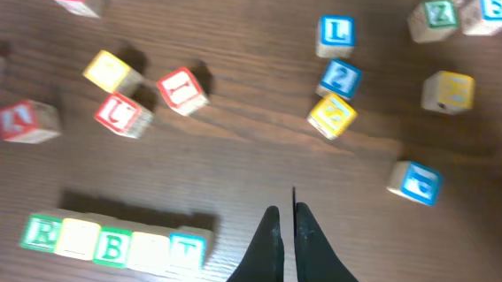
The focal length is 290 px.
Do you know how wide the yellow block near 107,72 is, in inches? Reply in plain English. The yellow block near 107,72 has a width of 1.3 inches.
